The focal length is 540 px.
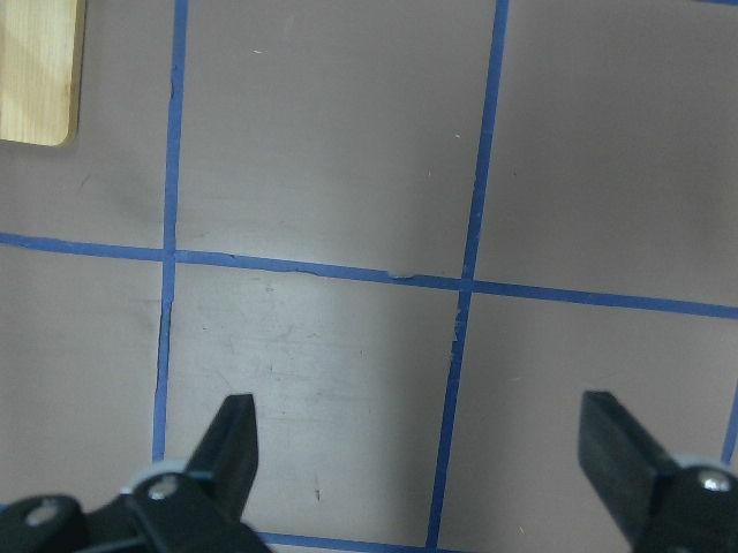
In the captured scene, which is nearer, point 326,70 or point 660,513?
point 660,513

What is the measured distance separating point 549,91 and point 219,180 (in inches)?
10.34

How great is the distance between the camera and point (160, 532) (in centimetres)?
8.5

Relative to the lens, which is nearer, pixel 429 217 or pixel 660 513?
pixel 660 513

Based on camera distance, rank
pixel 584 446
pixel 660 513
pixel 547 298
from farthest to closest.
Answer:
1. pixel 547 298
2. pixel 584 446
3. pixel 660 513

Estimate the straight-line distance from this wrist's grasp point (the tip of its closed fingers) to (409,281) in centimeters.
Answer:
27.6

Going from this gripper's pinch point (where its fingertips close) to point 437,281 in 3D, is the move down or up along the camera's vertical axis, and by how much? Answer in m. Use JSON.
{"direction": "up", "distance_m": 0.033}

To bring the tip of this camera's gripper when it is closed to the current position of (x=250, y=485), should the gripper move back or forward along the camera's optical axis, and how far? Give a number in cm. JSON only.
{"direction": "back", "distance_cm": 2.0}

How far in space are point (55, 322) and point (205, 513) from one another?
41.9cm

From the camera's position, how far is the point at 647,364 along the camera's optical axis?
1.451 feet

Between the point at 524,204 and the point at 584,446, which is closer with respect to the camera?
the point at 584,446

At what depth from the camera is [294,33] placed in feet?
1.327

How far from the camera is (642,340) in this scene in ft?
1.441

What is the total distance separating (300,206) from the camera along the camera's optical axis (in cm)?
42.4

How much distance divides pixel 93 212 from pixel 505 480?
40.2 cm

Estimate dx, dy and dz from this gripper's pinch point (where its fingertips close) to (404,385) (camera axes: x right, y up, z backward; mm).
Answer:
(10, -53, -286)

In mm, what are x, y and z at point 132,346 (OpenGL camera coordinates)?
(-202, -59, -441)

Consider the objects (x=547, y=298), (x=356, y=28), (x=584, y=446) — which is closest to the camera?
(x=584, y=446)

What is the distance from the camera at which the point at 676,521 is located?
0.275 feet

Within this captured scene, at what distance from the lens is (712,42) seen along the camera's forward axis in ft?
1.328

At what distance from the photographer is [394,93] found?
411 mm

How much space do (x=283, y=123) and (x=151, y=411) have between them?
260mm

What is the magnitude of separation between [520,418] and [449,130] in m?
0.242

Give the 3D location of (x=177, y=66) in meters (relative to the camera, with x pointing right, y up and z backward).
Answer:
(-0.153, 0.158, -0.408)

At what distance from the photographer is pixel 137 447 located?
1.491ft

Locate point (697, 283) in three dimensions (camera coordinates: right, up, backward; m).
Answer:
(0.256, -0.008, -0.432)

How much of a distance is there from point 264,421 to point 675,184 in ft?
1.248
